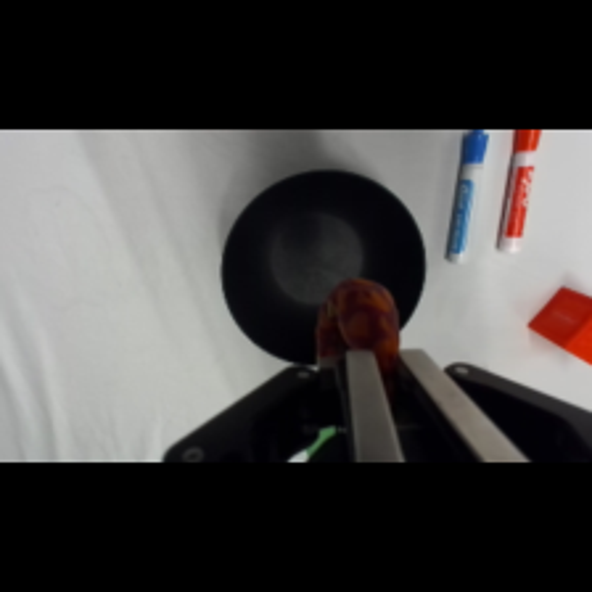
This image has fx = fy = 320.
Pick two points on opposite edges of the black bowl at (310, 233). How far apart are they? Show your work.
Real size ≈ 16.9 cm
Opposite edges: (229, 300), (412, 225)
Apparent size = √((412 - 229)² + (300 - 225)²) = 198 px
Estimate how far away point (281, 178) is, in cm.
30.2
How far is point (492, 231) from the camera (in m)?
0.32
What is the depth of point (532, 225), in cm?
32.4
